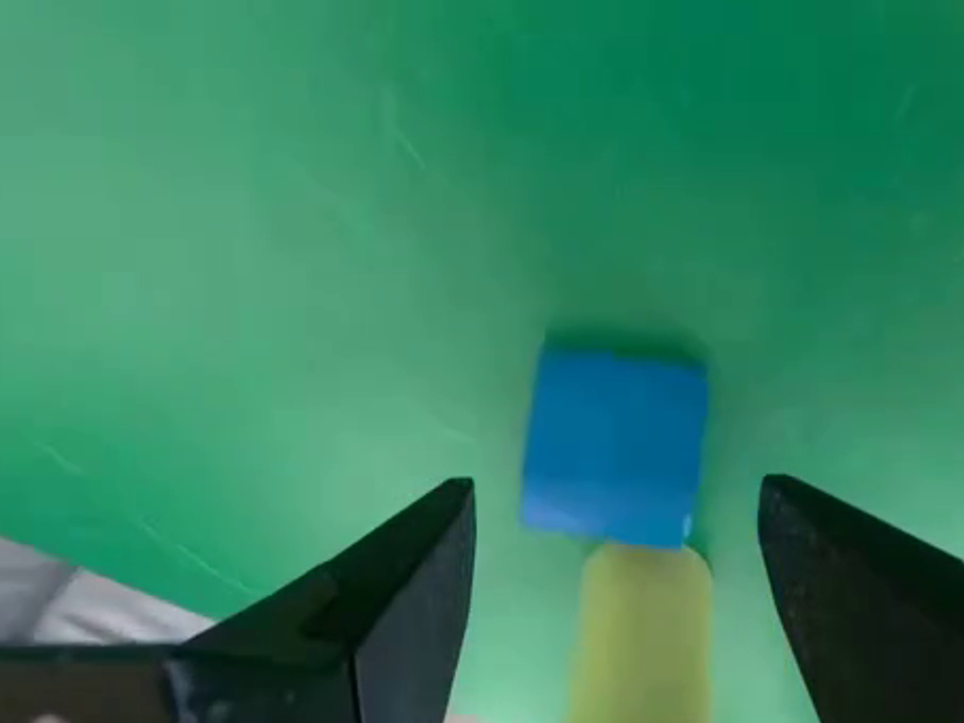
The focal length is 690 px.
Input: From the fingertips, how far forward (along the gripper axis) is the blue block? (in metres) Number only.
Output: 0.012
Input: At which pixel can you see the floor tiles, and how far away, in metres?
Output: No floor tiles in view.
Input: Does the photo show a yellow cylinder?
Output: Yes.
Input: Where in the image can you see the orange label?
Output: Orange label not visible.
